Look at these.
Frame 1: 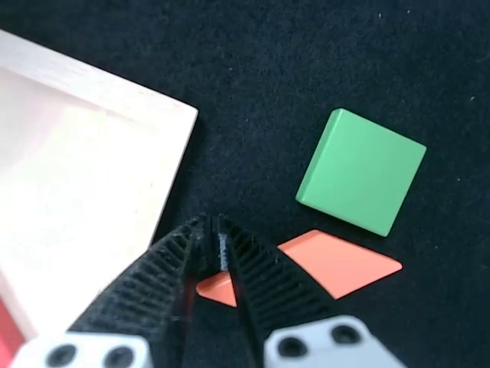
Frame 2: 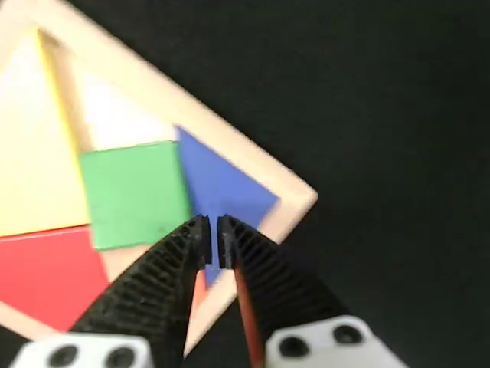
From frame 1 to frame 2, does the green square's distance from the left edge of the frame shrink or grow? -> shrink
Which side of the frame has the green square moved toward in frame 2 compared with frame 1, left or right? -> left
